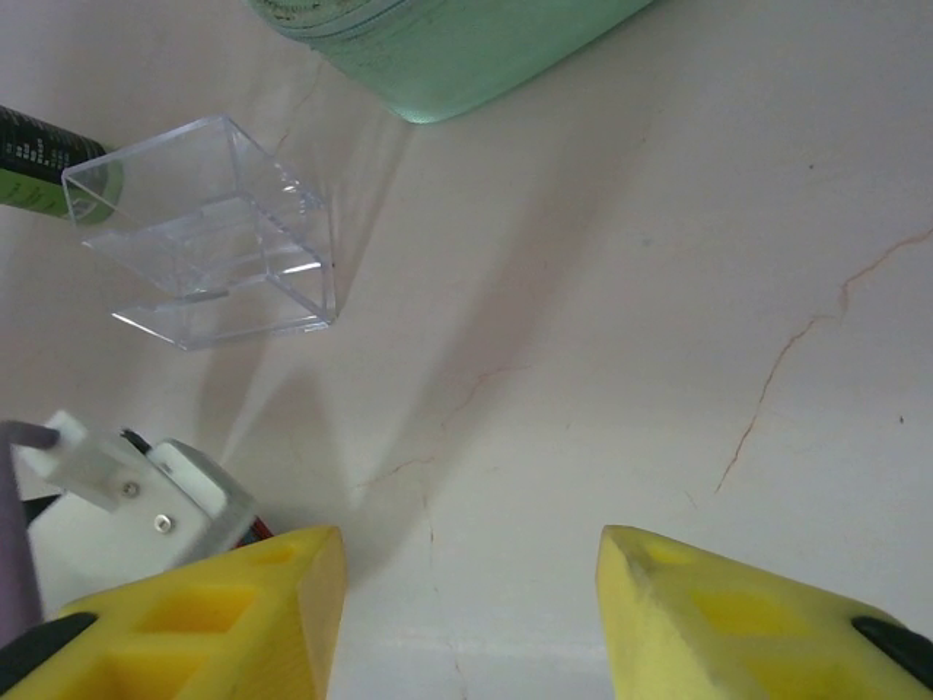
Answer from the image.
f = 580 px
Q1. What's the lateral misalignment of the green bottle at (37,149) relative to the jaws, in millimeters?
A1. Taken left-right from the claw, the green bottle at (37,149) is located 225 millimeters left.

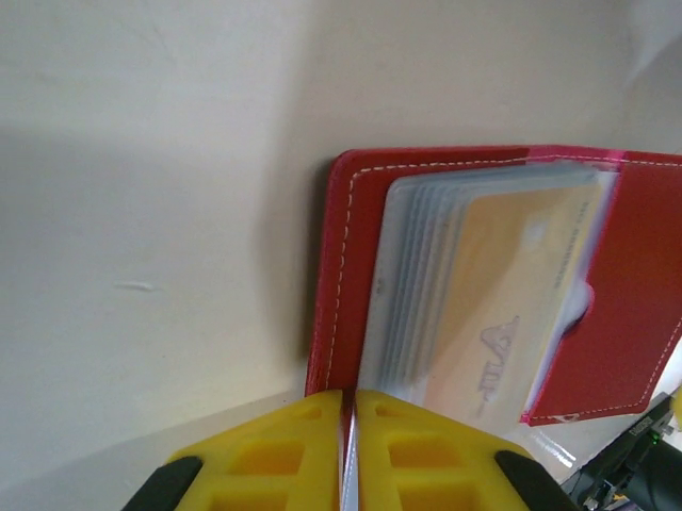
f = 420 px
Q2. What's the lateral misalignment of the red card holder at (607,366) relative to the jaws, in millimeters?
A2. Taken left-right from the claw, the red card holder at (607,366) is located 103 millimeters right.

